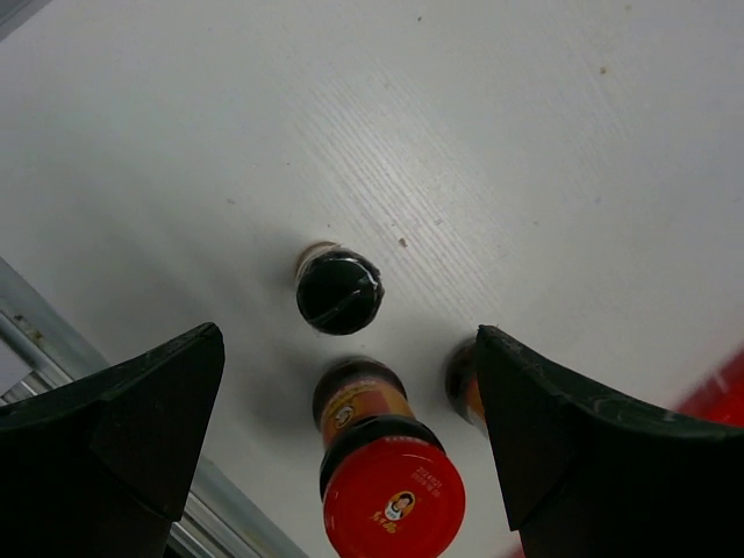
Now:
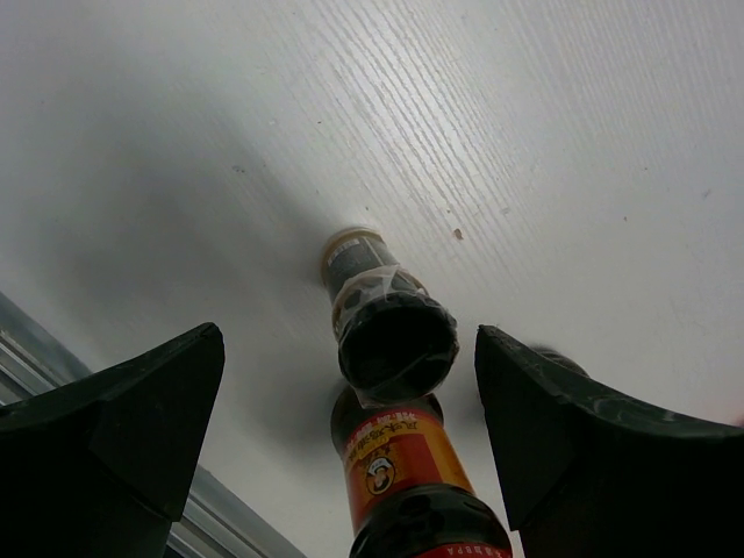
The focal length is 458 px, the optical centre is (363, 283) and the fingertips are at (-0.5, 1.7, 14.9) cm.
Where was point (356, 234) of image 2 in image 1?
[320, 245]
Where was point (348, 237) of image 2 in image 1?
[314, 247]
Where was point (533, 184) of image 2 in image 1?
[456, 199]
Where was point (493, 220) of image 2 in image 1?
[429, 229]
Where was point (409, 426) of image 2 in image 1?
[370, 387]
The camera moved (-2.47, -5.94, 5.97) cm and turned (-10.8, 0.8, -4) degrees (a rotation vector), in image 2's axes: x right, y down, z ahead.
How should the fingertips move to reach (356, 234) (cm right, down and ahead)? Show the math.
In image 1: (320, 245)
Lens distortion: small
Corrected for the turn = (320, 245) rotated by (10.8, -0.8, 4) degrees = (318, 152)
Shift in y = 152 − 234 = -82 px
Pixels from centre = 152 − 283 = -131 px
Depth = (focal length × move down − pixels from centre × move ahead) / shift = (458 × (-5.94) − (-131) × 5.97) / (-82) = (-2720.52 − (-782.07)) / (-82) = -1938.45 / (-82) = 23.6 cm
Right of the camera = (x − centre x) × depth / focal length = (356 − 363) × 23.6 / 458 = -0.4 cm
Down from the camera = (y − centre y) × depth / focal length = (234 − 283) × 23.6 / 458 = -2.5 cm
From the fingertips = (right, down, depth) − fingertips = (-0.4, -2.5, 23.6) − (-0.5, 1.7, 14.9) = (0.1, -4.2, 8.7) cm
Between the fingers? no
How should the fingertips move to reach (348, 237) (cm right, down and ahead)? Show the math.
In image 1: (314, 247)
Lens distortion: small
Corrected for the turn = (314, 247) rotated by (10.8, -0.8, 4) degrees = (312, 154)
Shift in y = 154 − 237 = -83 px
Pixels from centre = 154 − 283 = -129 px
Depth = (focal length × move down − pixels from centre × move ahead) / shift = (458 × (-5.94) − (-129) × 5.97) / (-83) = (-2720.52 − (-770.13)) / (-83) = -1950.39 / (-83) = 23.5 cm
Right of the camera = (x − centre x) × depth / focal length = (348 − 363) × 23.5 / 458 = -0.8 cm
Down from the camera = (y − centre y) × depth / focal length = (237 − 283) × 23.5 / 458 = -2.4 cm
From the fingertips = (right, down, depth) − fingertips = (-0.8, -2.4, 23.5) − (-0.5, 1.7, 14.9) = (-0.3, -4.1, 8.6) cm
Between the fingers? no
